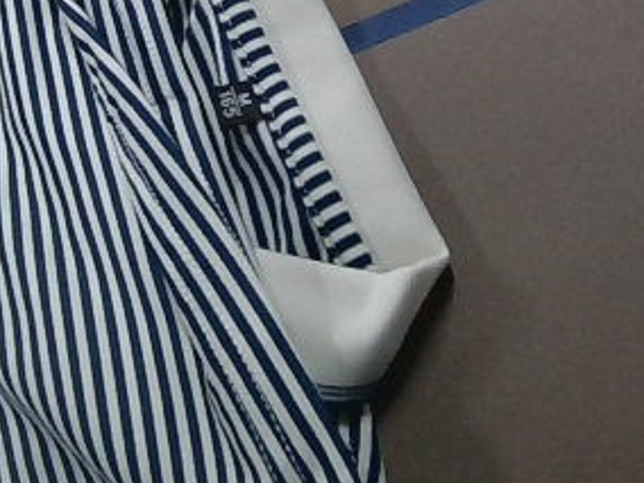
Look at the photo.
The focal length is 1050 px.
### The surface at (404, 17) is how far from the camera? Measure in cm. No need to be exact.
32 centimeters

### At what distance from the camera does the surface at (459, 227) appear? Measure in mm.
298 millimeters

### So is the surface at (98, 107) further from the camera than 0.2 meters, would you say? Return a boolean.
true

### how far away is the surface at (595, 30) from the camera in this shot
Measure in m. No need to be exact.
0.30 meters

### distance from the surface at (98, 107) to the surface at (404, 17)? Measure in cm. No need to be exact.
11 centimeters

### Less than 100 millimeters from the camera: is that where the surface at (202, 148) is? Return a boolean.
false

